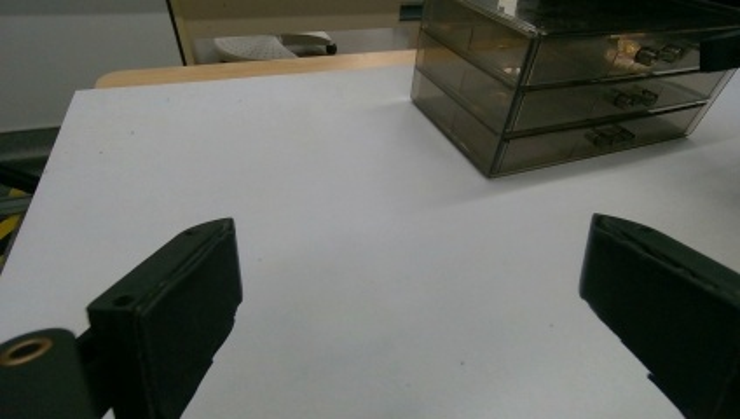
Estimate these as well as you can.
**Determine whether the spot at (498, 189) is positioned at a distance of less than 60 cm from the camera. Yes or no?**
Yes

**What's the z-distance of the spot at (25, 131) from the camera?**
Somewhere near 118.5 cm.

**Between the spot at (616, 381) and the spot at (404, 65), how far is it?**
roughly 36.7 cm

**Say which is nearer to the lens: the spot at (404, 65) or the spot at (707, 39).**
The nearer one is the spot at (707, 39).

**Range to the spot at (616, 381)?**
About 17.4 cm.

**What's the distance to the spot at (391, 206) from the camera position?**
The camera is 25.5 cm from the spot at (391, 206).

